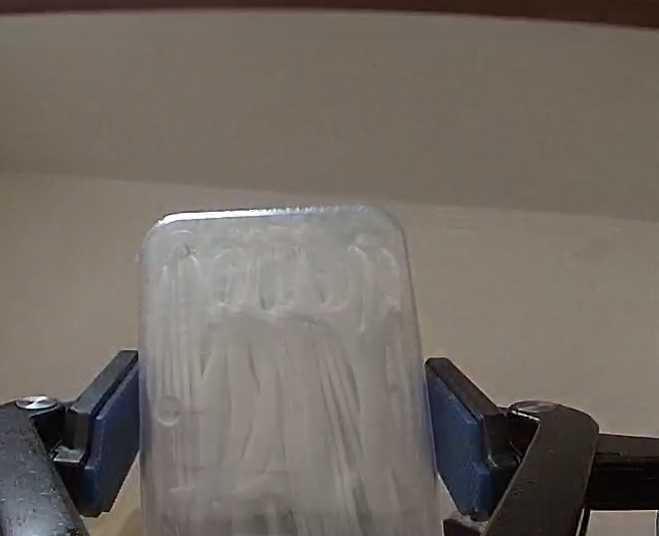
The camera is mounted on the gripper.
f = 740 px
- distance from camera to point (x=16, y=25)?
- That's 0.271 m.
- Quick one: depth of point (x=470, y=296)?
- About 0.300 m.
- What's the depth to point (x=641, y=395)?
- Roughly 0.268 m from the viewpoint.
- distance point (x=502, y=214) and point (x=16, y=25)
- I get 0.218 m.
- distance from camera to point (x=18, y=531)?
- Depth: 0.066 m.
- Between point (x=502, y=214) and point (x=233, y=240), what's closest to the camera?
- That's point (x=233, y=240).
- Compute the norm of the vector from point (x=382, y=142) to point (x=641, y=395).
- Best guess: 0.143 m.
